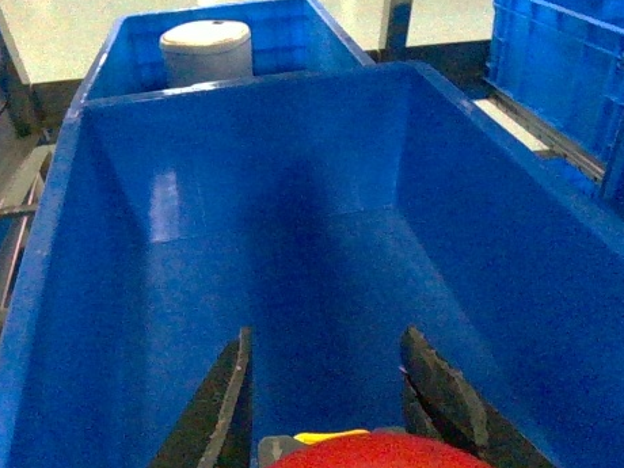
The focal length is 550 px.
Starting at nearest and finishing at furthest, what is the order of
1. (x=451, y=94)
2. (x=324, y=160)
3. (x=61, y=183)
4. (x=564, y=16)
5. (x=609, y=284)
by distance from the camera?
(x=609, y=284) < (x=61, y=183) < (x=451, y=94) < (x=324, y=160) < (x=564, y=16)

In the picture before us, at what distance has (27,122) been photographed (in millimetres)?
917

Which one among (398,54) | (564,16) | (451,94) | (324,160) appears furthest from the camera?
(398,54)

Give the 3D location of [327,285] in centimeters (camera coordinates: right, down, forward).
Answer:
(1.5, 5.1, 55.1)

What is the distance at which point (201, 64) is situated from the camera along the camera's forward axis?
827 mm

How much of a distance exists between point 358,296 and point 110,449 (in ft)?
0.858

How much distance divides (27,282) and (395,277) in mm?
354

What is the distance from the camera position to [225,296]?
1.778 feet

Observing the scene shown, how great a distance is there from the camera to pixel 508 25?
932 mm

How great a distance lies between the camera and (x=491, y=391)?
0.449 metres

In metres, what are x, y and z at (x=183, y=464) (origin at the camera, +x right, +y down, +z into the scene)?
(-0.016, 0.029, 0.067)

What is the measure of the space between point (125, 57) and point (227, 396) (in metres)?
0.838

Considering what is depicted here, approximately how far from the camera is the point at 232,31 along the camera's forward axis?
0.855m

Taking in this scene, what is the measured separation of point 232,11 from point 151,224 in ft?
1.587

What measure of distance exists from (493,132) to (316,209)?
0.240 meters

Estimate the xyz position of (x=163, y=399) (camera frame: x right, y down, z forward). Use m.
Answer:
(-0.122, 0.136, 0.444)

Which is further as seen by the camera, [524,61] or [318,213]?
[524,61]

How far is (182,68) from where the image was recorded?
83.5cm

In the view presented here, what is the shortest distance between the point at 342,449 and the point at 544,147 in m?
0.888

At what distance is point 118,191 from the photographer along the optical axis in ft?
1.808

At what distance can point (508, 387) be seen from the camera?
45.0 cm

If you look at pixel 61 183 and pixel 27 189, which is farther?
pixel 27 189
